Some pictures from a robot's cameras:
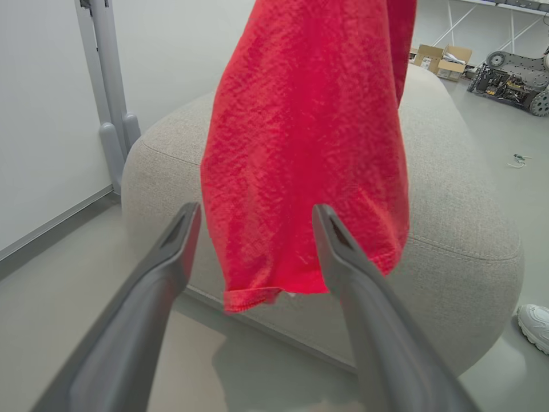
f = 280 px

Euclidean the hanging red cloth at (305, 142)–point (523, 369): 69 centimetres
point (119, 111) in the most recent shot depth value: 62 centimetres
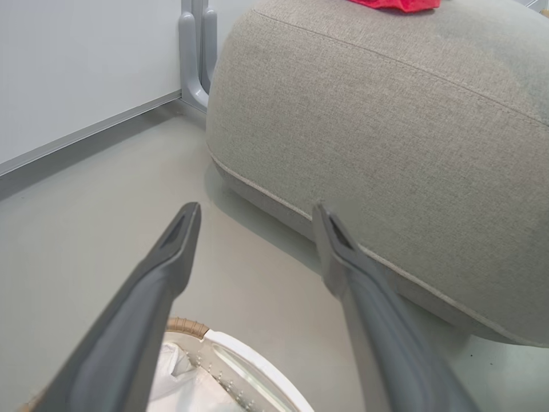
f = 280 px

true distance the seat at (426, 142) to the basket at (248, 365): 25 centimetres
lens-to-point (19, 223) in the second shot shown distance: 40 centimetres
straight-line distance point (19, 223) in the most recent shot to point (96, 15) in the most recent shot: 35 centimetres
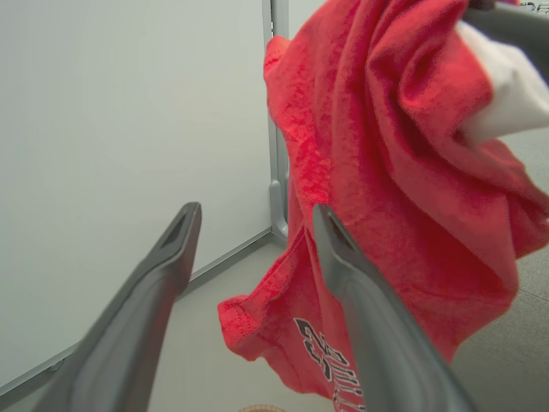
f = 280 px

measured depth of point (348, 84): 10 centimetres
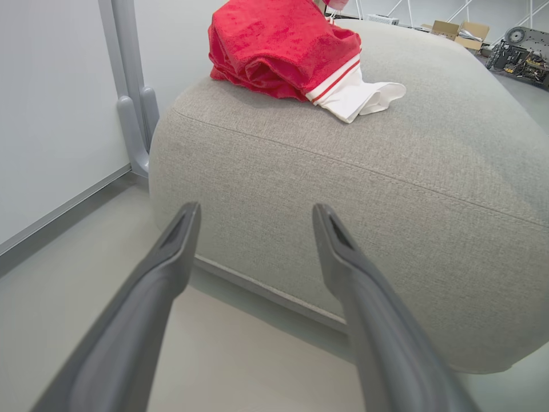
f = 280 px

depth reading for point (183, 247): 8 centimetres
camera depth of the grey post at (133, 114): 58 centimetres
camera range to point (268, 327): 48 centimetres
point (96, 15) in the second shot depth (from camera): 38 centimetres
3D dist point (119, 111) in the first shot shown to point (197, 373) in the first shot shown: 58 centimetres
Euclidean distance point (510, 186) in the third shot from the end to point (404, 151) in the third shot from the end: 9 centimetres
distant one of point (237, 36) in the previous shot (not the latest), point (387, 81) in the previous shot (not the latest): Point (237, 36) in the previous shot (not the latest)
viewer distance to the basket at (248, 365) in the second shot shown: 22 centimetres
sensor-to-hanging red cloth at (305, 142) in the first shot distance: 20 centimetres
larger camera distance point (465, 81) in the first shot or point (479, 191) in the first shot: Point (465, 81) in the first shot
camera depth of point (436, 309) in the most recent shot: 32 centimetres
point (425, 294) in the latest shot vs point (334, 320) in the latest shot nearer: Point (425, 294) in the latest shot
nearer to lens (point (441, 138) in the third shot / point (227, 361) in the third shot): Point (441, 138) in the third shot
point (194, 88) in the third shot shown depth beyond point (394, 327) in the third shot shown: 50 centimetres
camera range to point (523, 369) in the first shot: 56 centimetres
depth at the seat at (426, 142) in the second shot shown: 27 centimetres
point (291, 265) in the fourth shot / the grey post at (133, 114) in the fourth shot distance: 49 centimetres
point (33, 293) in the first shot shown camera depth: 50 centimetres
